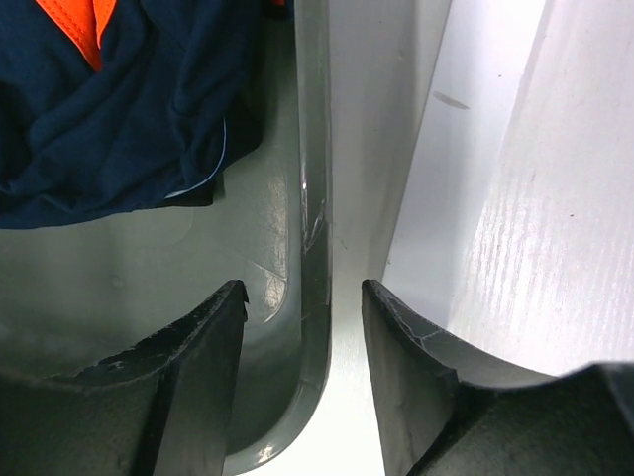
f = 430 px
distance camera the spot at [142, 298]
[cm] 22.0 cm
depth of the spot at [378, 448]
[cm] 20.6 cm
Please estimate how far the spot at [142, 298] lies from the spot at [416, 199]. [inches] 5.8 in
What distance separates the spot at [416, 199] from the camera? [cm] 15.9 cm
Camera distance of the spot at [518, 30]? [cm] 14.0 cm
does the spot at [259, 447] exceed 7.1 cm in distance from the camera yes
